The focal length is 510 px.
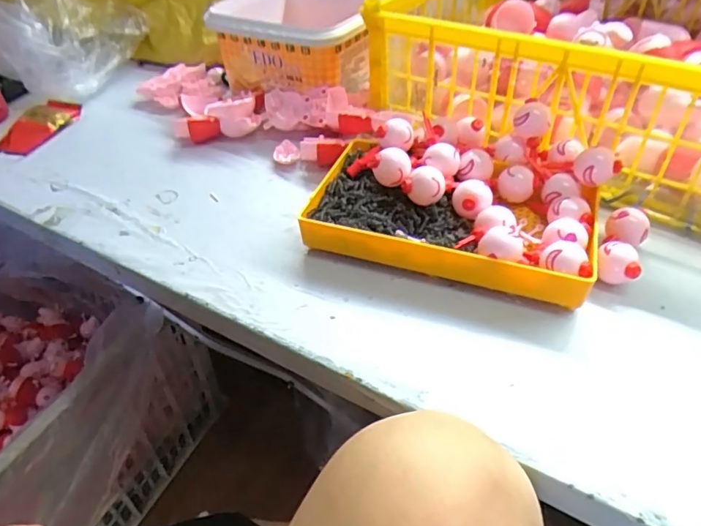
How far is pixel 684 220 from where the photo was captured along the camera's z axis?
18.36 inches

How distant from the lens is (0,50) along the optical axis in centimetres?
65.4

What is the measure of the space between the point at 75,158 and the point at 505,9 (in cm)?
53.8

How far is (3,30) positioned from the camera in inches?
25.39

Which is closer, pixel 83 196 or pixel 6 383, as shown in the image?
pixel 83 196

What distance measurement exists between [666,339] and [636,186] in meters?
0.172

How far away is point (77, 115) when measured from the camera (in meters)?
0.681

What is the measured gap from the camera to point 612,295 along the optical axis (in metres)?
0.413

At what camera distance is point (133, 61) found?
0.894 metres

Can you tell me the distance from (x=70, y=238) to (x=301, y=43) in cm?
33.5

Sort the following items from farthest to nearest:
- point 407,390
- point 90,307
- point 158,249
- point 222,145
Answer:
point 90,307, point 222,145, point 158,249, point 407,390

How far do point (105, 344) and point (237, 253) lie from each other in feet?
1.617

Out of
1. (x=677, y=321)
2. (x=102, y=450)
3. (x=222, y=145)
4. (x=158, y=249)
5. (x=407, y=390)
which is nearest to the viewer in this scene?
(x=407, y=390)

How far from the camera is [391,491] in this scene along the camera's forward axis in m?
0.239

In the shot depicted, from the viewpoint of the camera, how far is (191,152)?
0.617 m

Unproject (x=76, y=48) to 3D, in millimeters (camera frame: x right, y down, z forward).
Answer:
(-380, -298, 698)

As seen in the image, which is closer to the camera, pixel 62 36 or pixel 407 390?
pixel 407 390

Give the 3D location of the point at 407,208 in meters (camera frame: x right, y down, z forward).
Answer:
(0.052, -0.050, 0.457)

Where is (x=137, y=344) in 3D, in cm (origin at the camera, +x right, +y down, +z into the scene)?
(-34.5, 13.3, 81.8)

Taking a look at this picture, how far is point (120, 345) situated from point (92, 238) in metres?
0.391

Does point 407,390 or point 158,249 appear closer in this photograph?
point 407,390

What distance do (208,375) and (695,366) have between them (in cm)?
96.4

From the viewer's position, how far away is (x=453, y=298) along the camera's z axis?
0.419 metres
